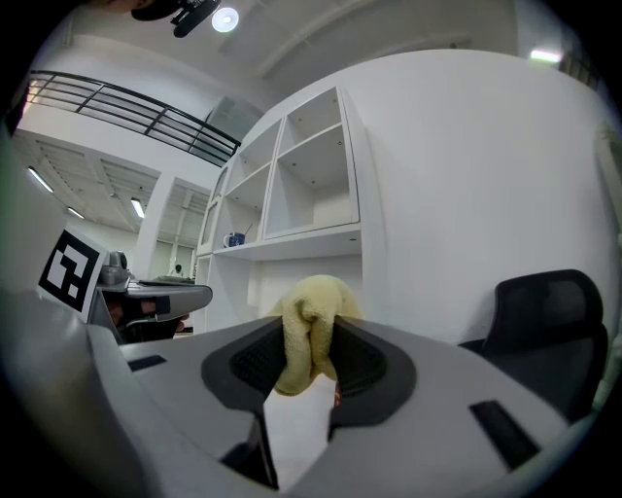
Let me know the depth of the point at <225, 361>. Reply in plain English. The point at <225, 361> sits 4.3 cm from the camera.
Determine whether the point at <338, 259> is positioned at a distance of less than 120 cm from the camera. yes
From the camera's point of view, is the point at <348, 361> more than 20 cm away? no
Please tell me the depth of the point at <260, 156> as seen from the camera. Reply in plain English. From the viewpoint of this photo, the point at <260, 156> is 79.9 cm away.
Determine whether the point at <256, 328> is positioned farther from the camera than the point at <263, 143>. no
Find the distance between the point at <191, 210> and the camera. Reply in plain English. The depth of the point at <191, 210> is 249.5 cm.
